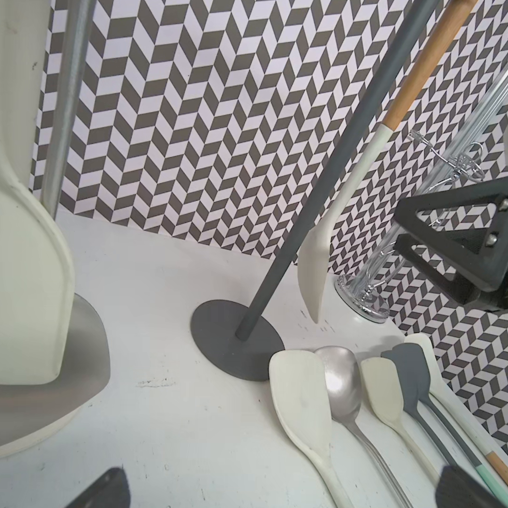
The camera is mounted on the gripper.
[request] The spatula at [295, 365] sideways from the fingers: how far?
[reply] Probably 34 mm right.
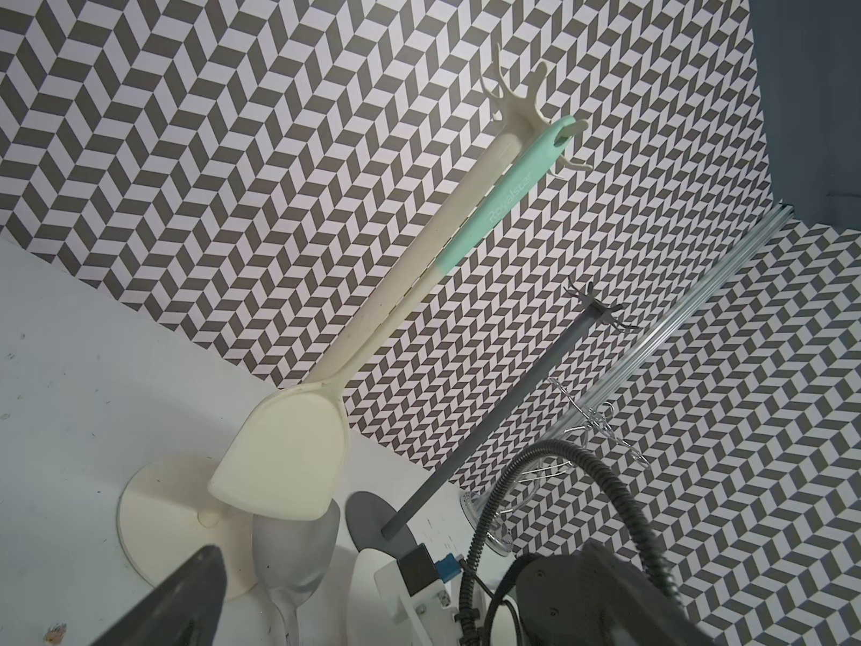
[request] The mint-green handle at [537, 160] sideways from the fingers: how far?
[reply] Probably 94 mm right.
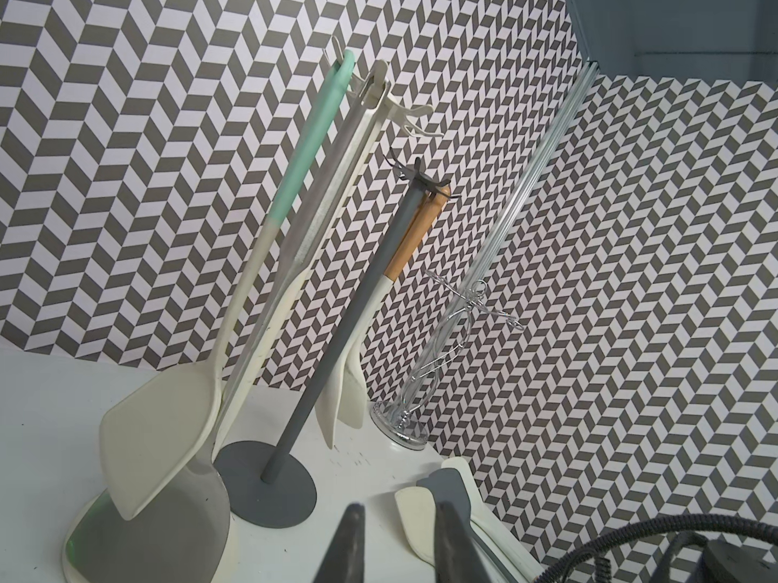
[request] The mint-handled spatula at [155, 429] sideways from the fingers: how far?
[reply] Probably 165 mm left.
